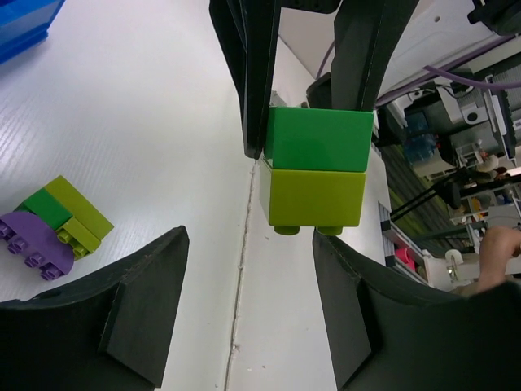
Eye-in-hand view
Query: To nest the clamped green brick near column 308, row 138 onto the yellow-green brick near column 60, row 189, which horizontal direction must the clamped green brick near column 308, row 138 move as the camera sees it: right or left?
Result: left
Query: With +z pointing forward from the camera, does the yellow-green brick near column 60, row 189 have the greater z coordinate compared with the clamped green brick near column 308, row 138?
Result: yes
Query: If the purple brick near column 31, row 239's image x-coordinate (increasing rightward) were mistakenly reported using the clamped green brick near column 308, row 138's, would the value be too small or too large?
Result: too large
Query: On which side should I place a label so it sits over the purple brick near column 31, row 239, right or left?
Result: left
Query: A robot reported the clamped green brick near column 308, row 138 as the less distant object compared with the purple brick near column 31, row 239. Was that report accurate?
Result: yes
